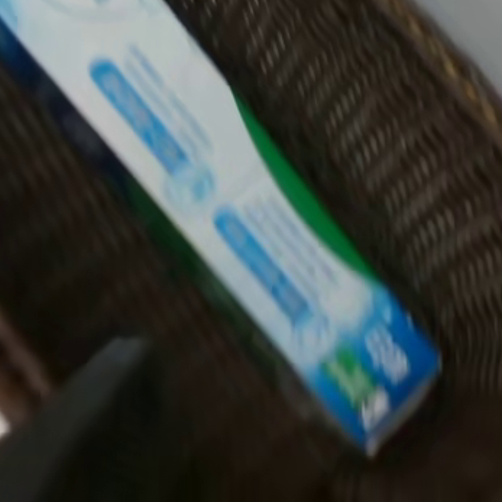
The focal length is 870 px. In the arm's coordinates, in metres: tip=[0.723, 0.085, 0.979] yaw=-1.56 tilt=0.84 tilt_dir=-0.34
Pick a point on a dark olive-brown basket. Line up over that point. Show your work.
Dark olive-brown basket: at (32, 266)
Where the gripper would land: (190, 455)
Error right in the picture: about -0.048 m
Error up in the picture: about 0.073 m
Picture right, in the arm's axes = (cos(yaw), sin(yaw)) = (cos(-1.56), sin(-1.56)) = (0.011, -1.000)
Picture up, in the arm's axes = (-sin(yaw), cos(yaw)) = (1.000, 0.011)
Move = error right * picture right + error up * picture up = -0.048 * (0.011, -1.000) + 0.073 * (1.000, 0.011) = (0.072, 0.049) m
New position = tip + move = (0.723, 0.085) + (0.072, 0.049) = (0.795, 0.134) m
Length of the move = sqrt(0.072^2 + 0.049^2) = 0.087 m
Lined up to begin with (within 0.02 m)? 0.087 >= 0.02, so no
